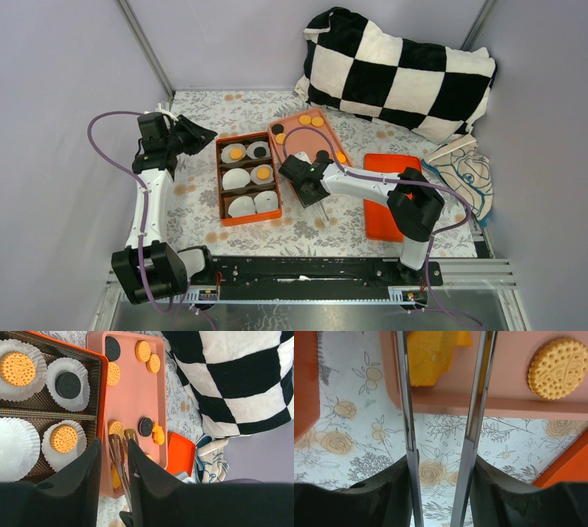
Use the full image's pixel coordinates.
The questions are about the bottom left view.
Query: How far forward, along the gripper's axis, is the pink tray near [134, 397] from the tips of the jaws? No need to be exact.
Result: 28 centimetres.
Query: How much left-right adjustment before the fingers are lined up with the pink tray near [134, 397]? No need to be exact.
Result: 4 centimetres right.
